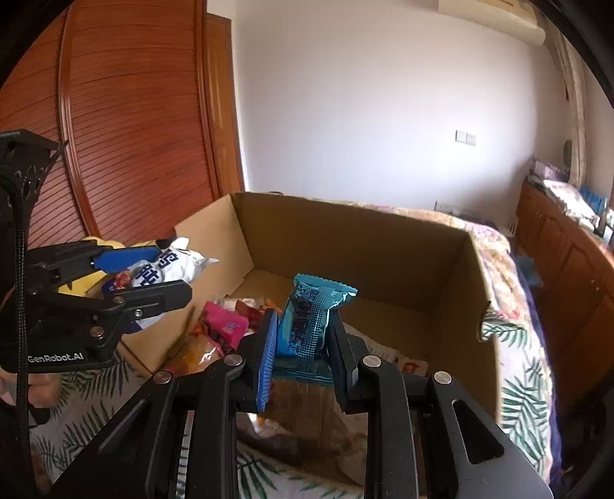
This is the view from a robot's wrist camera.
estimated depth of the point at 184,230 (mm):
247
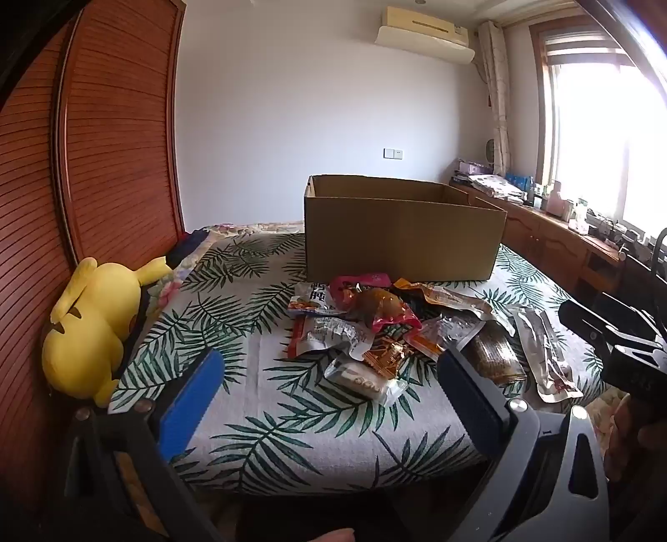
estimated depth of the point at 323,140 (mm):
1877
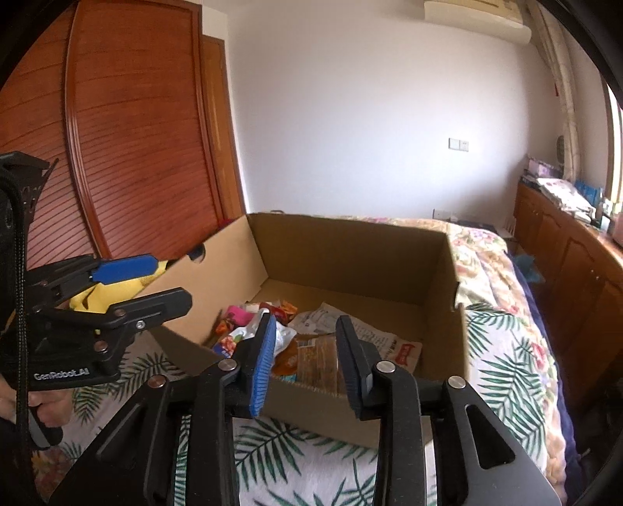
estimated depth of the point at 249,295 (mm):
378
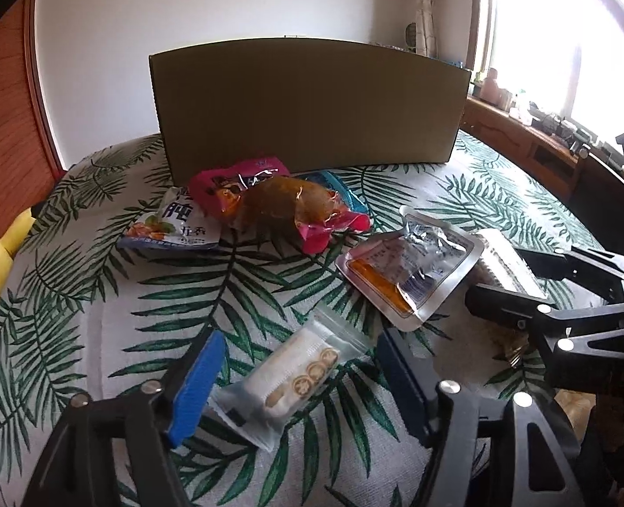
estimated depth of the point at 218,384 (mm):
103
